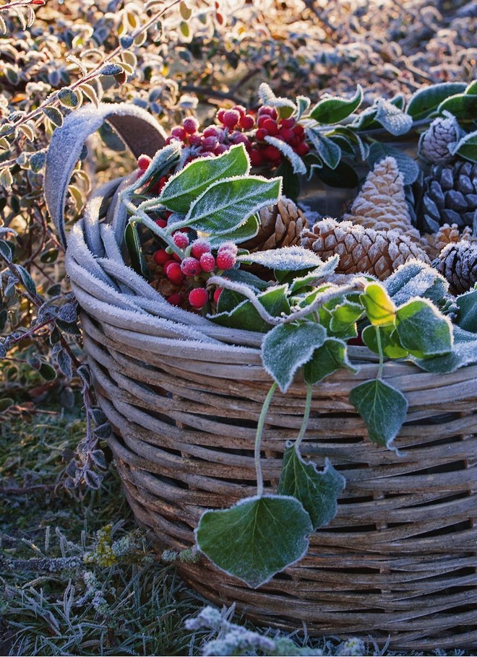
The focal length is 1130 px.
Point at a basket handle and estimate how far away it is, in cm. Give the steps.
Position in the image: (76, 138)
Opposite edges: (44, 188), (141, 108)
Apparent size = √((141 − 44)² + (188 − 108)²) = 126 px
Real size ≈ 9.0 cm
Depth = focal length × real size ÷ apparent size = 1130 × 9.0 ÷ 126 = 80.7 cm
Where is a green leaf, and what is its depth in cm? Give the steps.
Position in the image: (256, 537)
Opposite edges: (198, 546), (312, 527)
Apparent size = √((312 − 198)² + (546 − 527)²) = 116 px
Real size ≈ 6.5 cm
Depth = focal length × real size ÷ apparent size = 1130 × 6.5 ÷ 116 = 63.3 cm
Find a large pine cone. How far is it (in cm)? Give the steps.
Position in the image: (361, 247)
Opposite edges: (301, 236), (428, 260)
Apparent size = √((428 − 301)² + (260 − 236)²) = 129 px
Real size ≈ 9.1 cm
Depth = focal length × real size ÷ apparent size = 1130 × 9.1 ÷ 129 = 79.7 cm
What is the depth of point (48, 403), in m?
1.039
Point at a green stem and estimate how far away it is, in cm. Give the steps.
Position in the image: (259, 437)
Opposite edges: (257, 495), (273, 383)
Apparent size = √((273 − 257)² + (495 − 383)²) = 113 px
Real size ≈ 6.4 cm
Depth = focal length × real size ÷ apparent size = 1130 × 6.4 ÷ 113 = 64.0 cm
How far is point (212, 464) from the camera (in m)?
0.697
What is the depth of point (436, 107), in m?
0.963
